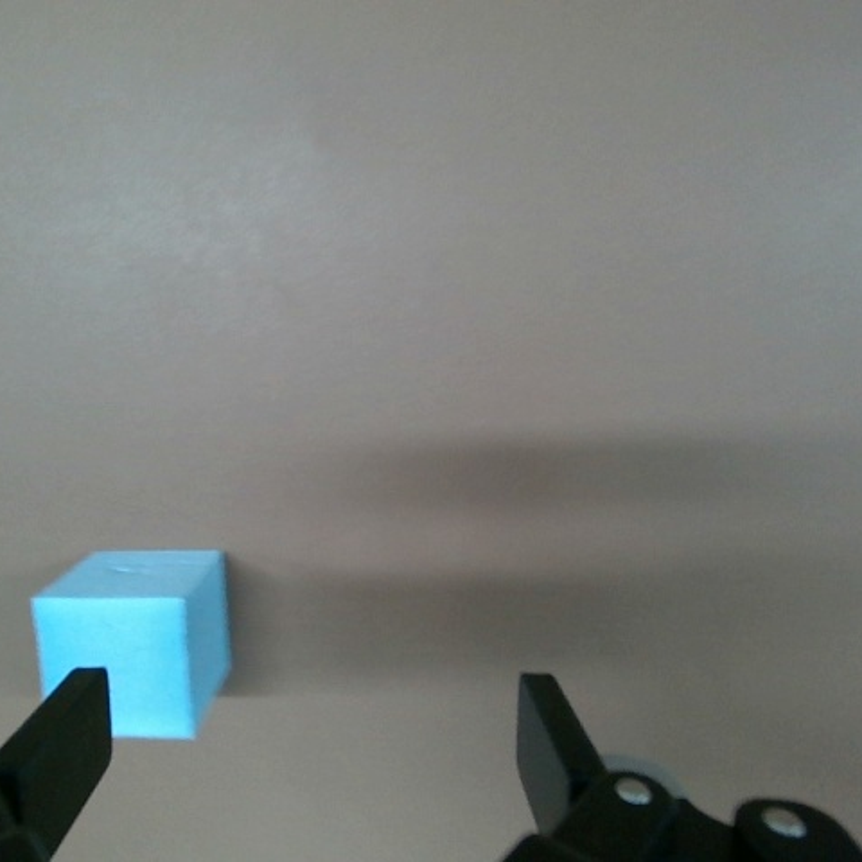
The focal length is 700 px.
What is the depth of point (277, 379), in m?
0.310
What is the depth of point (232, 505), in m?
0.319
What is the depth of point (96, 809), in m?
0.342
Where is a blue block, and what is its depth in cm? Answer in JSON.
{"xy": [139, 615], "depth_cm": 26.5}
